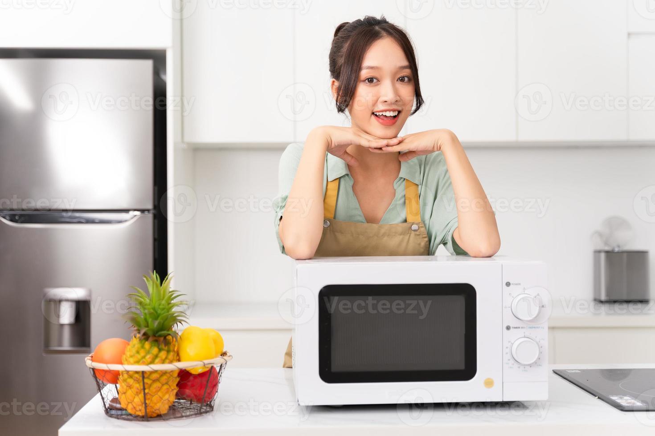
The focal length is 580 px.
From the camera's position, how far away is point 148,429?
2.45ft

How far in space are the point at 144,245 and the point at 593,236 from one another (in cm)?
174

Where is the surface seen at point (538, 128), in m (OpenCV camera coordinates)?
(0.76, -0.32, 2.09)

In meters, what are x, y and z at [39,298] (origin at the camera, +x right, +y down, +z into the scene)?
(-0.92, 0.26, 1.86)

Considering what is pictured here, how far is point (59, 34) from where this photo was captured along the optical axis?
1.91 meters

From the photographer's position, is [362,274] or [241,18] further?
[241,18]

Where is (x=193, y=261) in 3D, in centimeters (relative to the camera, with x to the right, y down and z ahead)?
(-54, 17, 233)

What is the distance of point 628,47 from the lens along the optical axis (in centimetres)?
211

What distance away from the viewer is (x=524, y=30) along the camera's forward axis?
2.06 m

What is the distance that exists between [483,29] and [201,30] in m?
1.00

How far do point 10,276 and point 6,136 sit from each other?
451 mm

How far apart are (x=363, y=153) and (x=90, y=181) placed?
3.51 feet

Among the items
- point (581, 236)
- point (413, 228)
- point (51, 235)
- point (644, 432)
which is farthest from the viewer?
point (581, 236)

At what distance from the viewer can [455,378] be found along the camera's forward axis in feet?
2.74

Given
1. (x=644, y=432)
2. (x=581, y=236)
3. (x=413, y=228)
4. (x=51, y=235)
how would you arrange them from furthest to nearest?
1. (x=581, y=236)
2. (x=51, y=235)
3. (x=413, y=228)
4. (x=644, y=432)

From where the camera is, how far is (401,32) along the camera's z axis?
45.6 inches

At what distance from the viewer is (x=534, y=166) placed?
236 centimetres

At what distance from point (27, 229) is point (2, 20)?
0.70 metres

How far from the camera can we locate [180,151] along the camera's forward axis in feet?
6.81

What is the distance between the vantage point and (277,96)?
206 centimetres

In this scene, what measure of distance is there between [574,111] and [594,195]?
446 millimetres

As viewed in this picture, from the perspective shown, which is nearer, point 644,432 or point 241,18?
point 644,432

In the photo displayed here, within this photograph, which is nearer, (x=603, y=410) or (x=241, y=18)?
(x=603, y=410)
